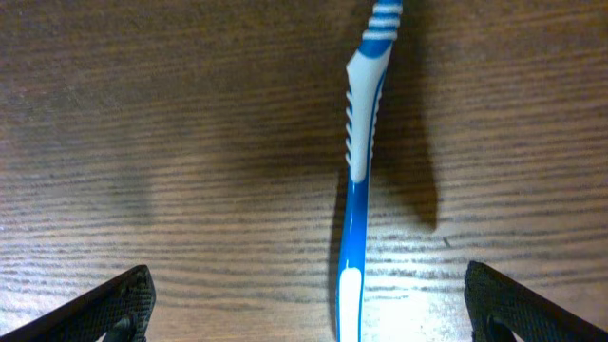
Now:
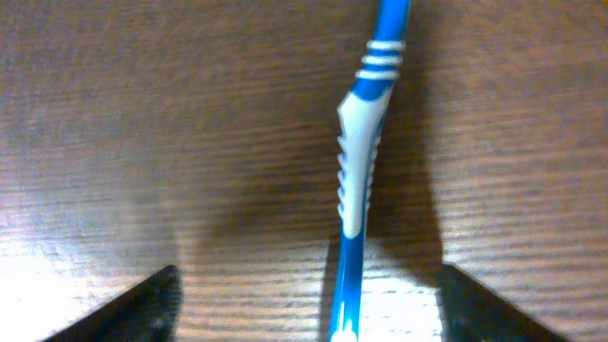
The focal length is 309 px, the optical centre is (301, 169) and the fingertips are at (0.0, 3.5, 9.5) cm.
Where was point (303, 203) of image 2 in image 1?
[314, 156]
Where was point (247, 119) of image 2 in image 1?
[265, 79]
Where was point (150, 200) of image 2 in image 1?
[177, 155]
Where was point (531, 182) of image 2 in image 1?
[516, 135]
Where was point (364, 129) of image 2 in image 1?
[368, 84]
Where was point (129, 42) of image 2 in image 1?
[160, 8]
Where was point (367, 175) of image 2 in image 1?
[371, 126]
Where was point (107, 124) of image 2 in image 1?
[139, 86]
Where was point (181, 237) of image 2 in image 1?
[205, 189]
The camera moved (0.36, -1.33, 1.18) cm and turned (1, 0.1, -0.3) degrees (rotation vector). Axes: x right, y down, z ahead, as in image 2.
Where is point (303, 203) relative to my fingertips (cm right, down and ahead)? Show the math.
Match in image 1: (314, 156)
Lens distortion: small
Without the rotation = (314, 156) rotated by (-1, -0.1, 0.3) degrees = (314, 161)
Disparity in y = 161 - 203 = -42 px
Pixels from centre = 161 - 169 = -8 px
Depth = (focal length * move down - pixels from centre * move ahead) / disparity = (309 * (-1.33) - (-8) * 1.18) / (-42) = (-410.97 - (-9.44)) / (-42) = -401.53 / (-42) = 9.6 cm
Right of the camera = (x - centre x) * depth / focal length = (303 - 301) * 9.6 / 309 = 0.1 cm
Down from the camera = (y - centre y) * depth / focal length = (203 - 169) * 9.6 / 309 = 1.1 cm
From the fingertips = (right, down, depth) - fingertips = (0.1, 1.1, 9.6) - (0.0, 3.5, 9.5) = (0.1, -2.4, 0.1) cm
Would closing now pinch that exact spot? no
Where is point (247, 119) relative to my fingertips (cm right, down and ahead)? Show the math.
Match in image 1: (265, 79)
Lens distortion: small
Without the rotation = (265, 79) rotated by (-1, -0.1, 0.3) degrees = (265, 85)
Disparity in y = 85 - 119 = -34 px
Pixels from centre = 85 - 169 = -84 px
Depth = (focal length * move down - pixels from centre * move ahead) / disparity = (309 * (-1.33) - (-84) * 1.18) / (-34) = (-410.97 - (-99.12)) / (-34) = -311.85 / (-34) = 9.2 cm
Right of the camera = (x - centre x) * depth / focal length = (247 - 301) * 9.2 / 309 = -1.6 cm
Down from the camera = (y - centre y) * depth / focal length = (119 - 169) * 9.2 / 309 = -1.5 cm
From the fingertips = (right, down, depth) - fingertips = (-1.6, -1.5, 9.2) - (0.0, 3.5, 9.5) = (-1.6, -5.0, -0.3) cm
Would closing now pinch that exact spot? no
